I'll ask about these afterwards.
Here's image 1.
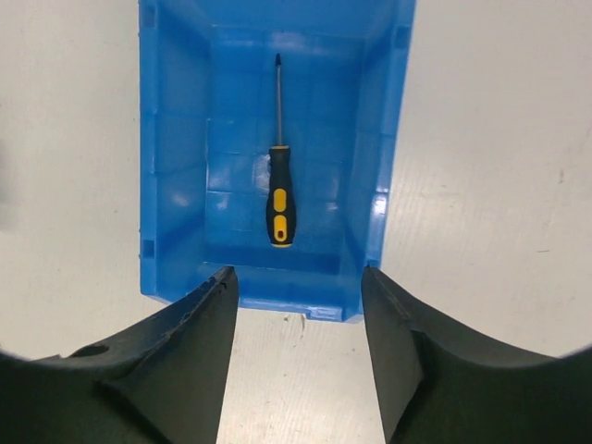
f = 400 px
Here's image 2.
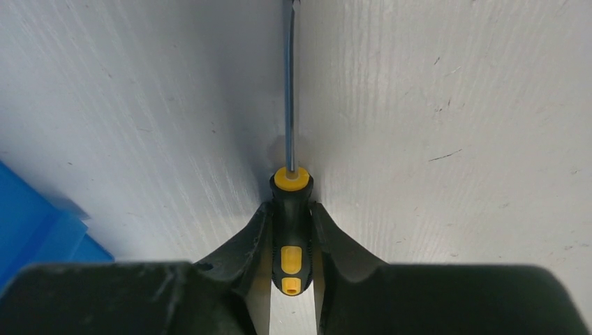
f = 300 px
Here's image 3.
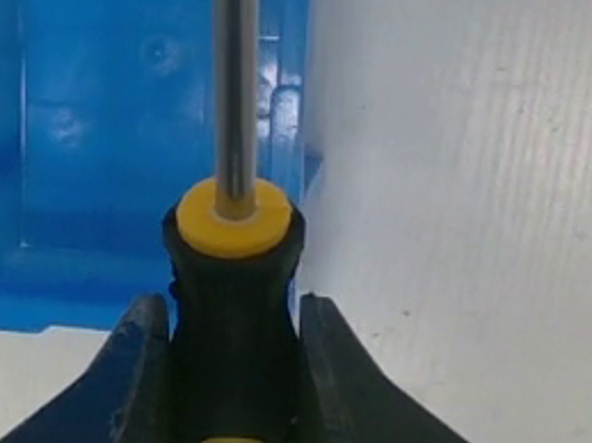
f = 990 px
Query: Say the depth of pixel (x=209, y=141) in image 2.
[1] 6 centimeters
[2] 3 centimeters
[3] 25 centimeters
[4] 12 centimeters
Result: 4
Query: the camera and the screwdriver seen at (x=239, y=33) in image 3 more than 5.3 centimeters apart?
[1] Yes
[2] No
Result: 1
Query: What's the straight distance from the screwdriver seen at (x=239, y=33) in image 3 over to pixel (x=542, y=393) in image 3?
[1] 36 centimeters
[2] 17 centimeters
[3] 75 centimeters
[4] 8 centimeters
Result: 1
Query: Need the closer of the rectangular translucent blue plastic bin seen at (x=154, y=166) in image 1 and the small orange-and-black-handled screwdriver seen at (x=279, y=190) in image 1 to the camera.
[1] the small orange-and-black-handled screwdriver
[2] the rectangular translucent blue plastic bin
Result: 2
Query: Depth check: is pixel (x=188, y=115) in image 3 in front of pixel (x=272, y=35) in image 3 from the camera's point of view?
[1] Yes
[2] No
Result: 2
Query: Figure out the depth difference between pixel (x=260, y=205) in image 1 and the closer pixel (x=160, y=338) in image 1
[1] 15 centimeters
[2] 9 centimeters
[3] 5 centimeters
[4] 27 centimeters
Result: 4
